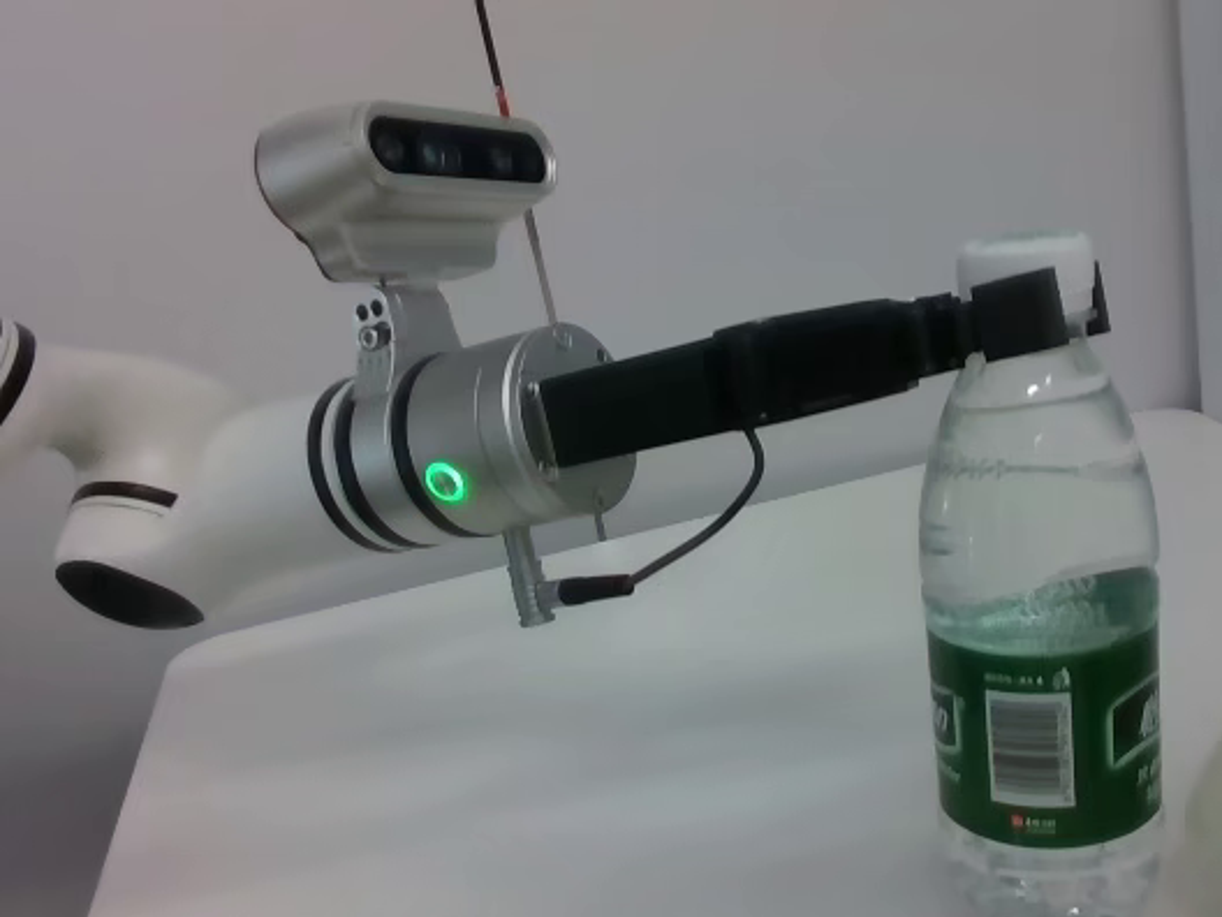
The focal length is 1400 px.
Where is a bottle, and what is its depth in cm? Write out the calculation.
Pixel: (1035, 499)
Edges: (923, 603), (1157, 595)
Apparent size = sqrt((1157 - 923)^2 + (603 - 595)^2) = 234 px
Actual size: about 6.0 cm
Distance from the camera = focal length * actual size / apparent size = 1400 * 6.0 / 234 = 35.9 cm
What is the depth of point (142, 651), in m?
0.762
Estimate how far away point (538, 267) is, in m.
0.736
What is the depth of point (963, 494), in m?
0.358
